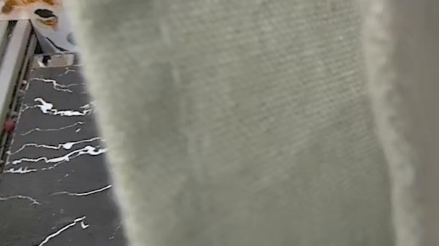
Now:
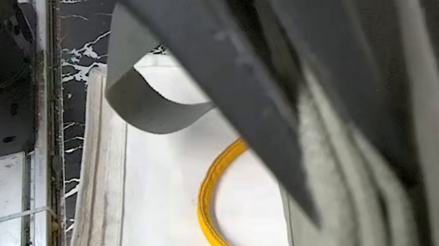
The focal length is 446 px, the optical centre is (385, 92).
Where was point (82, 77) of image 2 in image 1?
out of view
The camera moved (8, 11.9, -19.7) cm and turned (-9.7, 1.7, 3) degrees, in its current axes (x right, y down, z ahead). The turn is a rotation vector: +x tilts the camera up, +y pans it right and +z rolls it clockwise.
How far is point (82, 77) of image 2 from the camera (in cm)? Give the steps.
In image 1: out of view, so can't triangulate
Depth by eye: about 50.6 cm
